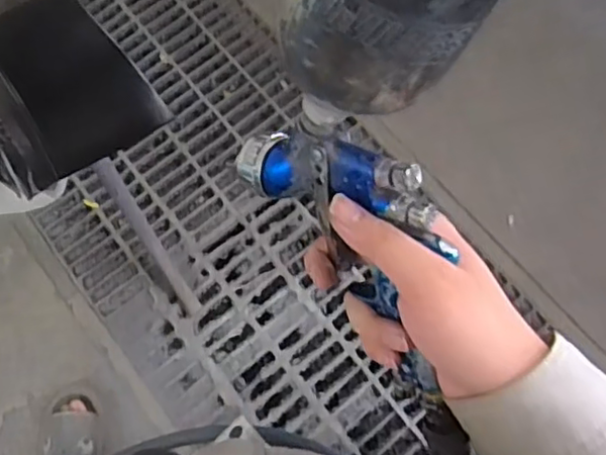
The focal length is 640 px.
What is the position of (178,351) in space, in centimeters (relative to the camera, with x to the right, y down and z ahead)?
(-30.8, 29.3, 157.6)

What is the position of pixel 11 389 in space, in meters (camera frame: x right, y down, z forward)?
(-0.683, 0.377, 1.476)

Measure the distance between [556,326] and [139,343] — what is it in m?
1.08

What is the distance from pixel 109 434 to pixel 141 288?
1.114 feet

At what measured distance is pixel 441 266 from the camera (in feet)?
1.19

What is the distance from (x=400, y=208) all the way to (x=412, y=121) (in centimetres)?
157.4

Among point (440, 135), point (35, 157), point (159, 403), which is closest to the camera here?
point (35, 157)

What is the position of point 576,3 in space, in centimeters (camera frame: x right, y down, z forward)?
(89.1, -75.2, 223.0)

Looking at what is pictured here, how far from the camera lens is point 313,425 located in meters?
1.61

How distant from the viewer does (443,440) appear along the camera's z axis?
45.1 centimetres

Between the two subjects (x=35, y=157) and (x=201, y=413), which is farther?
(x=201, y=413)

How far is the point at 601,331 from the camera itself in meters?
1.88

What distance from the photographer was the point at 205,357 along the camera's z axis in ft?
5.21

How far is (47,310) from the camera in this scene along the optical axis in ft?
5.07

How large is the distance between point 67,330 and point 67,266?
157 millimetres

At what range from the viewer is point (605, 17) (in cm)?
231.9

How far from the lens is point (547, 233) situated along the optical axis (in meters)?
2.10

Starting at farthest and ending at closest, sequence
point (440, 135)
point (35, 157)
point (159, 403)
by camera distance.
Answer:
point (440, 135) > point (159, 403) > point (35, 157)

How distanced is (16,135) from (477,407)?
0.41 meters

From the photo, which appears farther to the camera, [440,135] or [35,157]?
[440,135]

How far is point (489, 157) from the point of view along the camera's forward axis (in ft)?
6.44

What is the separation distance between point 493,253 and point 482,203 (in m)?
0.14

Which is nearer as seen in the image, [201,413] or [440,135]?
[201,413]
